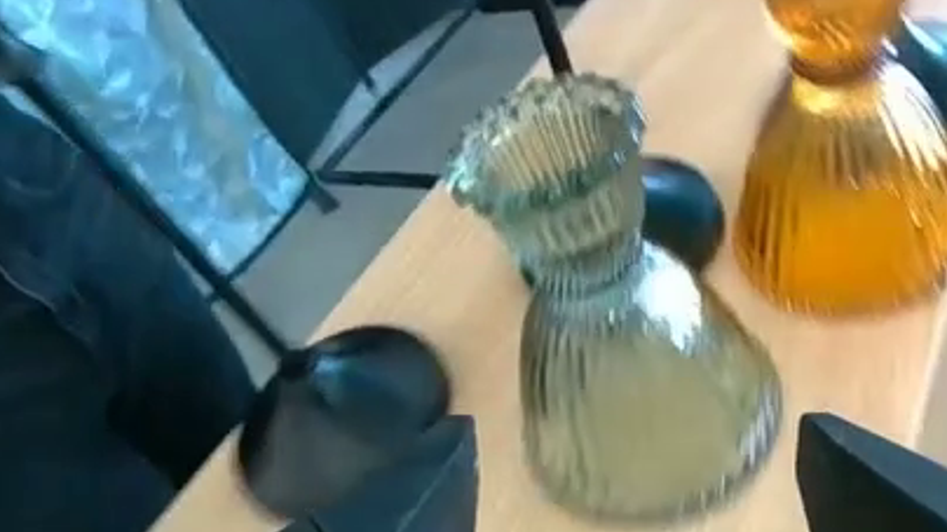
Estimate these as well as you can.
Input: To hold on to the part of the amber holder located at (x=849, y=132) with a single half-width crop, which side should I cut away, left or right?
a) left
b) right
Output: a)
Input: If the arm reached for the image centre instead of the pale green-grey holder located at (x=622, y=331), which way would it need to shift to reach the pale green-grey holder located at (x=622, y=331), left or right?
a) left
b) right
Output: b)
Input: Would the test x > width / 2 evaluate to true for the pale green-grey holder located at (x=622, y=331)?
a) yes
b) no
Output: a)
